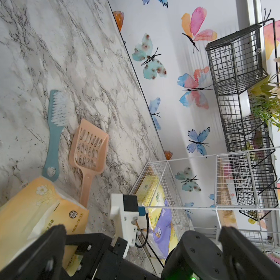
1. Along the gripper's pointing direction, how far is the fingertip plane from the peach pack at x=12, y=227? No need to be exact. Don't use digits.
Seven centimetres
2. sideways move needed to align with the peach pack at x=12, y=227? No need to be exact. Don't use digits.
Fifteen centimetres left
